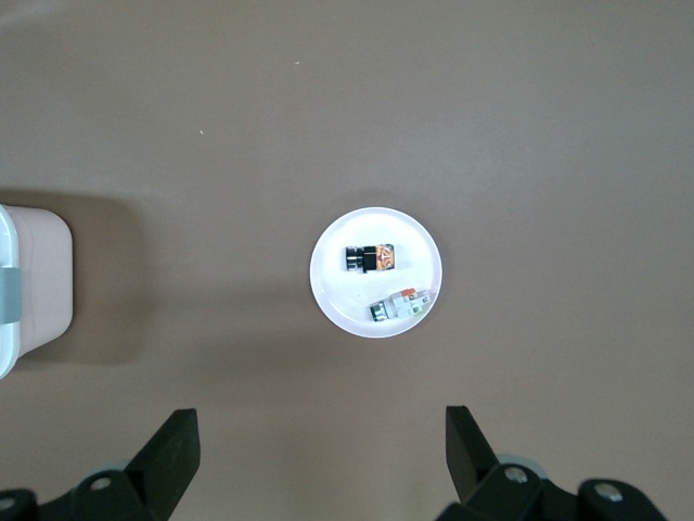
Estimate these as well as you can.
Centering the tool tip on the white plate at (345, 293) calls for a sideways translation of 0.009 m right.
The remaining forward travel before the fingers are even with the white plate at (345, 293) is 0.442 m.
